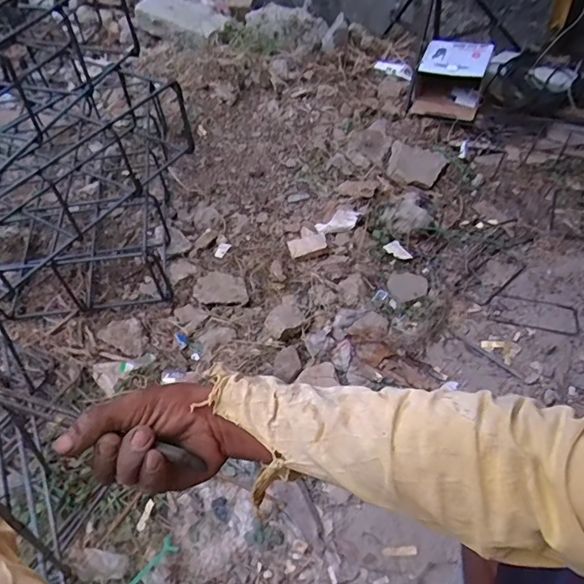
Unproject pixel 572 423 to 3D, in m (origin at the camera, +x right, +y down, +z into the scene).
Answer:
(0.173, 0.081, 0.295)

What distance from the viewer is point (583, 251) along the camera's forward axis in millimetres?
1292

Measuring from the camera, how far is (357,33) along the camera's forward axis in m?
1.90

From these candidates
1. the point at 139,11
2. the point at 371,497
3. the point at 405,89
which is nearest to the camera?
the point at 371,497

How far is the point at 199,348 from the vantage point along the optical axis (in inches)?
44.15

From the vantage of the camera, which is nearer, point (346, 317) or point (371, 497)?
point (371, 497)

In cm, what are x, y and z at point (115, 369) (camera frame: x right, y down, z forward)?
(-38.9, 17.1, 105.8)

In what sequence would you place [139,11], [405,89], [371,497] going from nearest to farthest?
1. [371,497]
2. [405,89]
3. [139,11]

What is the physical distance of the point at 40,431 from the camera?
3.206ft

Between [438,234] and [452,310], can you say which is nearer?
[452,310]

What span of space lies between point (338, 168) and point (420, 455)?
1.27 meters

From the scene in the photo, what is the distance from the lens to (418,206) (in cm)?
133.0

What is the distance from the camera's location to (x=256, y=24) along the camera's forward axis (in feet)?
6.48

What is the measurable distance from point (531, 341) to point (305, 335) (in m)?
0.52

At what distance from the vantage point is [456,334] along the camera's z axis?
112.2 cm

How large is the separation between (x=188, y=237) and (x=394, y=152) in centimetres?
69.6

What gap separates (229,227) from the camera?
135.9 cm

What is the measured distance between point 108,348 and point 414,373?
0.70 metres

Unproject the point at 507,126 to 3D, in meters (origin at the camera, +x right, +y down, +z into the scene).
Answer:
(0.739, -0.569, 1.648)

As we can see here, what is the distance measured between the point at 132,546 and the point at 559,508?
0.78m

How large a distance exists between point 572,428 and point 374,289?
0.92 meters

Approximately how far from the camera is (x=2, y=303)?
1.19 m
